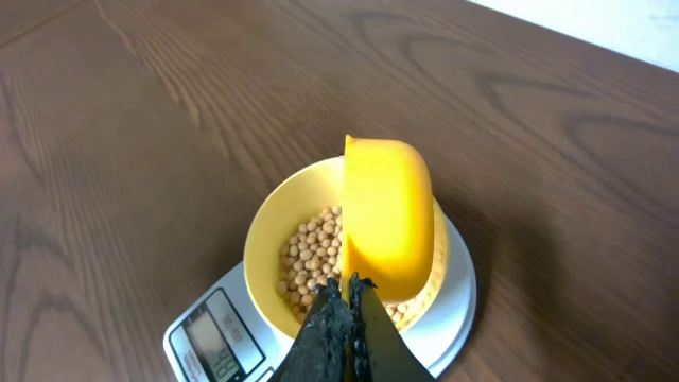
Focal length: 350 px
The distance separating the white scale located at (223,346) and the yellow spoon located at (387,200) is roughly 7.7 inches.
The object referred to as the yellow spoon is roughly 2.2 inches long.
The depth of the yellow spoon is 4.4 inches.
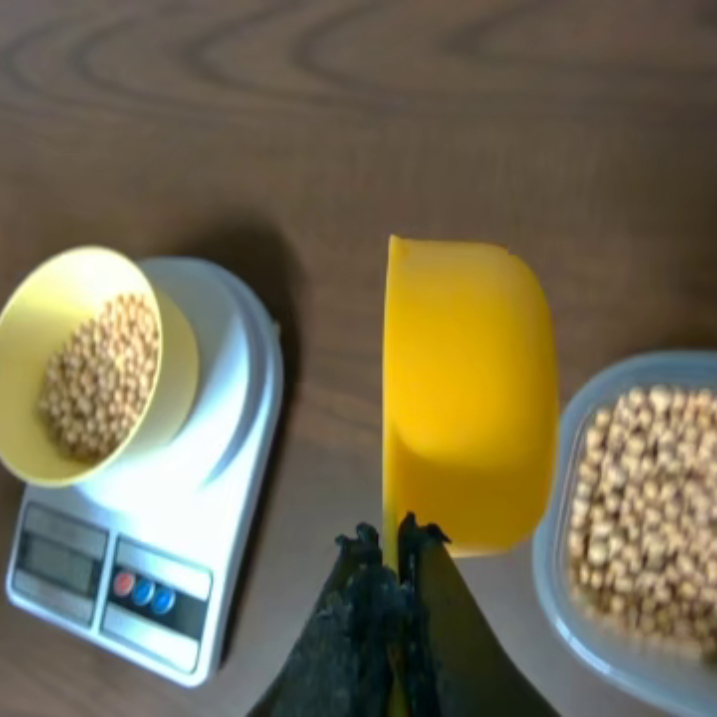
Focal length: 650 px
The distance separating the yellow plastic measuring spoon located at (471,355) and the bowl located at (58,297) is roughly 12.2 inches.
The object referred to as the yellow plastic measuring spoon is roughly 2.1 inches long.
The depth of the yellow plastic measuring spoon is 4.1 inches.
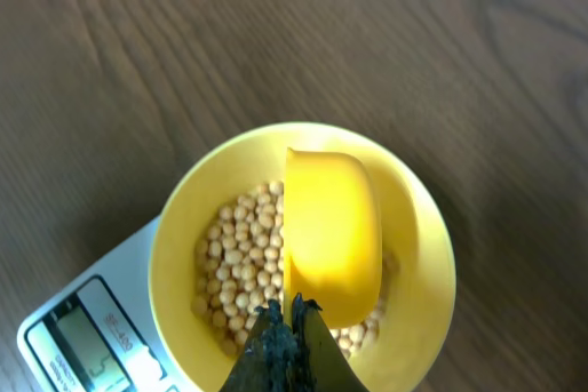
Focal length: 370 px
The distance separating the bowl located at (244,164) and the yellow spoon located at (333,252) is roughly 3.1 inches.
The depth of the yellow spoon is 4.0 inches.
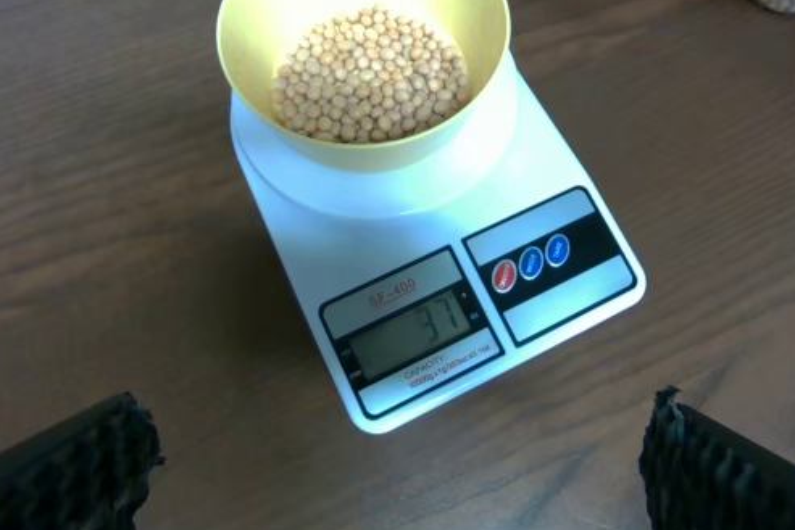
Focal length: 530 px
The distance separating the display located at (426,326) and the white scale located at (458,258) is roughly 1.4 inches.
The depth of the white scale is 9.5 inches.
